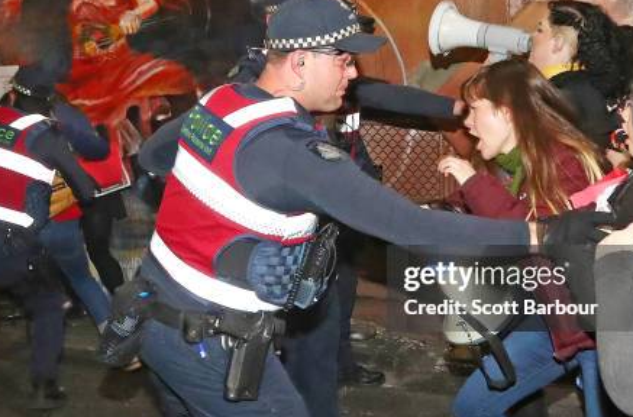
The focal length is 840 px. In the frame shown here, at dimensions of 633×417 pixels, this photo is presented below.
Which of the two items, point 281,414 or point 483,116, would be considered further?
point 483,116

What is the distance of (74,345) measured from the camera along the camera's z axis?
6253 mm

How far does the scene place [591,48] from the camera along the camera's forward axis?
3951mm

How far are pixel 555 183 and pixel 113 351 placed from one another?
5.39 ft

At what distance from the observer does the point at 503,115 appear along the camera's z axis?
3.19 meters

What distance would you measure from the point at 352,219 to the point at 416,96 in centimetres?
223

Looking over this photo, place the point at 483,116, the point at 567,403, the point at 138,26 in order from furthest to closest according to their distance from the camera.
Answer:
the point at 138,26
the point at 567,403
the point at 483,116

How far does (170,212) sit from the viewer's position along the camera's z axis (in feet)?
8.78

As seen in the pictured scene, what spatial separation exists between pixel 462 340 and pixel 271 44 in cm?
135

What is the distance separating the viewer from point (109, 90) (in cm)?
717

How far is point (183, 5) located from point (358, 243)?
2.74 meters

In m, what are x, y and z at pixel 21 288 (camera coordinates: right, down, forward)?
(-1.74, 0.47, 4.96)

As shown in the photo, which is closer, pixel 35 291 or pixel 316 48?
pixel 316 48

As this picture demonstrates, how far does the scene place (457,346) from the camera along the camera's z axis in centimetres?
522

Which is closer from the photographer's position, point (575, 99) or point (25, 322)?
point (575, 99)

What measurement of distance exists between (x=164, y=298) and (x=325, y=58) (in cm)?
93

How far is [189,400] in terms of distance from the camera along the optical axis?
267 cm

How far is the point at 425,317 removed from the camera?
598 cm

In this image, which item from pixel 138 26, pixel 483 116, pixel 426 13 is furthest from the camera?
pixel 138 26

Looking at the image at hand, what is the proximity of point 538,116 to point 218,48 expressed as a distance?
395 centimetres

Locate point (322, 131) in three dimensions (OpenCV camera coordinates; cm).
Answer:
(2, -25, 271)

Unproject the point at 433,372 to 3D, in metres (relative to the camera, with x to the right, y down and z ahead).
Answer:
(0.74, 1.03, 5.32)

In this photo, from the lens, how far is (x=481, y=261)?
328 centimetres
